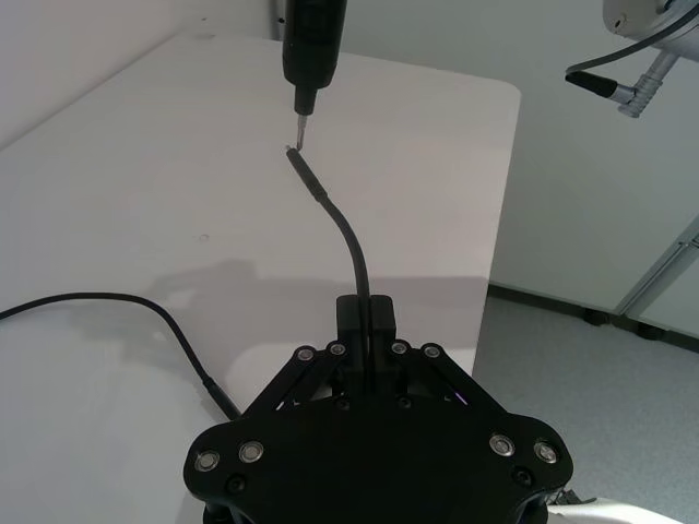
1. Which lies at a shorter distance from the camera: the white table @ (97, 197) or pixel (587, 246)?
The white table @ (97, 197)
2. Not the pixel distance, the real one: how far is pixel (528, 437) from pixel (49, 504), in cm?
25.7 cm
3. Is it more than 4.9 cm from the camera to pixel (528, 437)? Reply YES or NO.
YES
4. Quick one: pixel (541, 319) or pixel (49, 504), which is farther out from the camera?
Pixel (541, 319)
